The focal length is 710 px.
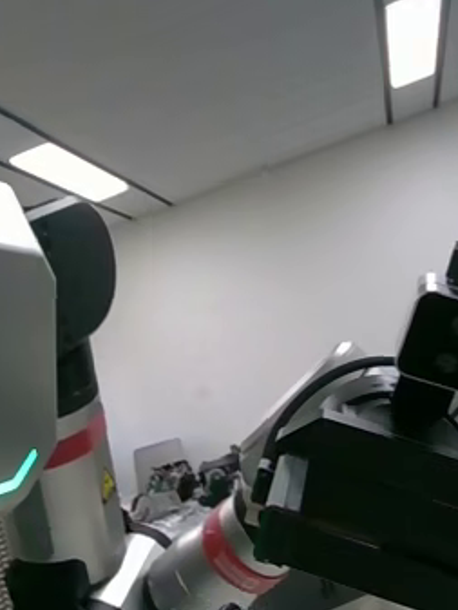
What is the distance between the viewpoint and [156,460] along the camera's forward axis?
226.29 inches

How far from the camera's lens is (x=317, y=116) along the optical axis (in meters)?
5.370

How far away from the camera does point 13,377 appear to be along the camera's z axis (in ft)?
1.060

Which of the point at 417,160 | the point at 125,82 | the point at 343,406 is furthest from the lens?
the point at 417,160

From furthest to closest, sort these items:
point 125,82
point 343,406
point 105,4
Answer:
point 125,82, point 105,4, point 343,406

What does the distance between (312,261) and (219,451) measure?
5.741 ft

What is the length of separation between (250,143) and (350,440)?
547.0 centimetres

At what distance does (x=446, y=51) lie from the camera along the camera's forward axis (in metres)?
4.819

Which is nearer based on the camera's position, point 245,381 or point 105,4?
point 105,4

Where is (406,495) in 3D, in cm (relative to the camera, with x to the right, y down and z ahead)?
(7.2, 7.7, 28.8)

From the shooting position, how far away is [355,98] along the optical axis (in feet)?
17.040

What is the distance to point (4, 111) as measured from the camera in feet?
13.945

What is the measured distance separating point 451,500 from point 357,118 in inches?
220.64

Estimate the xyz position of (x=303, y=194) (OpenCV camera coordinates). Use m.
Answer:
(0.627, -0.933, 6.020)

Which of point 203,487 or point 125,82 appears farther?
point 125,82

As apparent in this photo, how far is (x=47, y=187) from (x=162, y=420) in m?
2.180

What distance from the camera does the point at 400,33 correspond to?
4381mm

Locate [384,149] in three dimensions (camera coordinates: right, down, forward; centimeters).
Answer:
(127.5, -127.6, 582.2)

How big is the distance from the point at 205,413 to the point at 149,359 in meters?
0.724

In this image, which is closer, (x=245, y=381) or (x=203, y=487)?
(x=203, y=487)

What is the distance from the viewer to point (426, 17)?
13.951ft

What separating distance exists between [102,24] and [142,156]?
5.862 feet

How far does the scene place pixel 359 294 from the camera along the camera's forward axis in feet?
18.721
